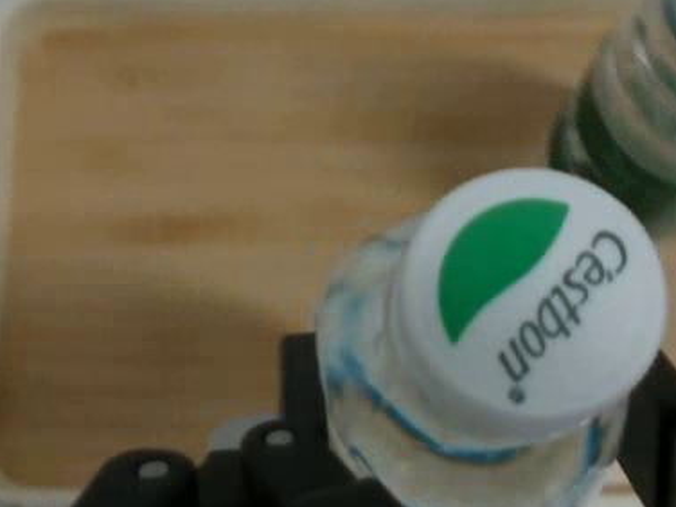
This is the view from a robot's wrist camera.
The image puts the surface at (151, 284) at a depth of 39.7 centimeters.
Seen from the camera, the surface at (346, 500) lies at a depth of 12.2 centimeters.
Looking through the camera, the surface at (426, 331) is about 13.8 centimeters away.
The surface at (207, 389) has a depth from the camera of 38.9 centimeters.
